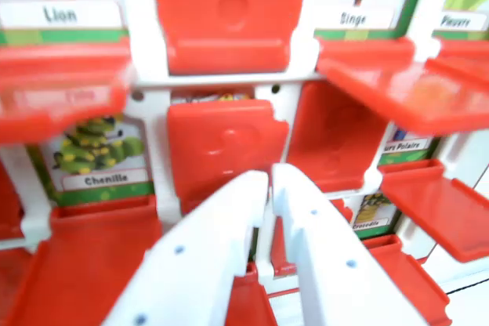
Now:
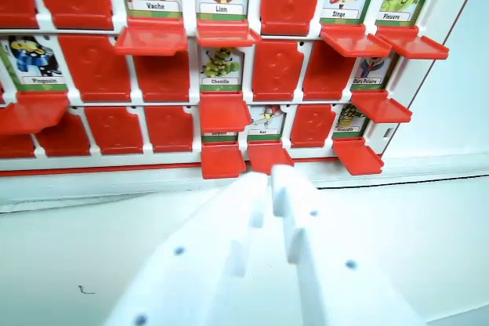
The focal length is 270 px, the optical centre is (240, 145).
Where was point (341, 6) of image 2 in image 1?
[358, 0]
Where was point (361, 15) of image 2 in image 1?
[400, 20]
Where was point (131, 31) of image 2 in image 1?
out of view
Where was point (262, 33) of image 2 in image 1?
[172, 71]
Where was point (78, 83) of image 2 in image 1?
out of view
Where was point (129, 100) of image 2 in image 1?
out of view
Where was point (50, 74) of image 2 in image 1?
out of view
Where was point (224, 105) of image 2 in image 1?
[106, 243]
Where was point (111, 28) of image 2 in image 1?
out of view
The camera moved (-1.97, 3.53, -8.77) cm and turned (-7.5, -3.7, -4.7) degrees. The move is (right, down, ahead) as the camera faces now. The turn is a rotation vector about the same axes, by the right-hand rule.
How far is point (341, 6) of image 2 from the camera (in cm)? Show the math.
Same point in image 1: (358, 0)
Lens distortion: small
Without the rotation = (358, 0) rotated by (7.5, 3.7, 4.7) degrees = (405, -43)
Parallax in x = 405 - 341 = 64 px
Pixels from centre = 405 - 240 = 165 px
Depth = (focal length · move right - pixels from centre · move ahead) / parallax = (270 · (-1.97) - 165 · (-8.77)) / 64 = (-531.9 - (-1447.05)) / 64 = 915.15 / 64 = 14.3 cm
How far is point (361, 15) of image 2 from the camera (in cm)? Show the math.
Same point in image 1: (400, 20)
Lens distortion: small
Without the rotation = (400, 20) rotated by (7.5, 3.7, 4.7) degrees = (450, -17)
Parallax in x = 450 - 361 = 89 px
Pixels from centre = 450 - 240 = 210 px
Depth = (focal length · move right - pixels from centre · move ahead) / parallax = (270 · (-1.97) - 210 · (-8.77)) / 89 = (-531.9 - (-1841.7)) / 89 = 1309.8 / 89 = 14.7 cm
